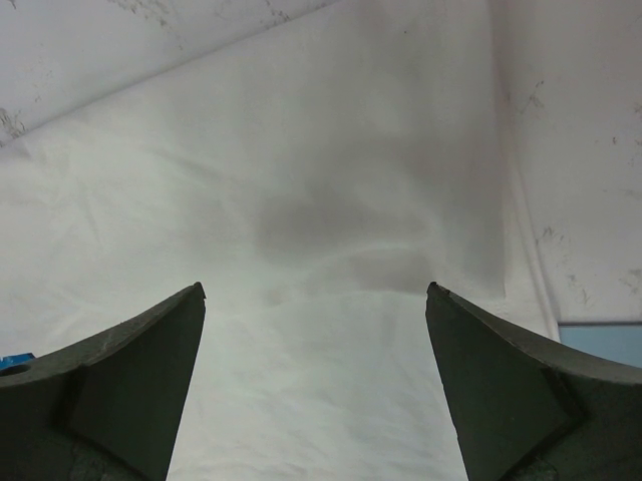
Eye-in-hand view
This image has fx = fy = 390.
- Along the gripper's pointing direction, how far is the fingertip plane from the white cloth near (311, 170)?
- Still 58 millimeters.
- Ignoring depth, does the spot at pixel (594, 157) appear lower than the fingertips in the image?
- No.
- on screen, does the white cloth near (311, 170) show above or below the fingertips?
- The white cloth near (311, 170) appears above the fingertips in the photo.
